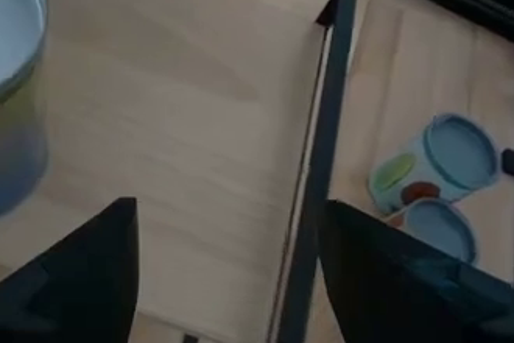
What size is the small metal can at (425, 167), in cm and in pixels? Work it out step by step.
Real size ≈ 10.4 cm
Edge pixels: (370, 194), (490, 137)
Size in the image = √((490 - 370)² + (194 - 137)²) = 133 px
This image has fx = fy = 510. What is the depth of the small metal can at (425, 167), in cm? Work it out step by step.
Depth = focal length · real size / size in the image = 510 · 10.4 / 133 = 39.9 cm
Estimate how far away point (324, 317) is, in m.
0.386
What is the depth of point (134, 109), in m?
0.253
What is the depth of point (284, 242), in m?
0.241
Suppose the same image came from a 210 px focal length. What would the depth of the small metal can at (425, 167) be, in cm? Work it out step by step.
Depth = focal length · real size / size in the image = 210 · 10.4 / 133 = 16.4 cm
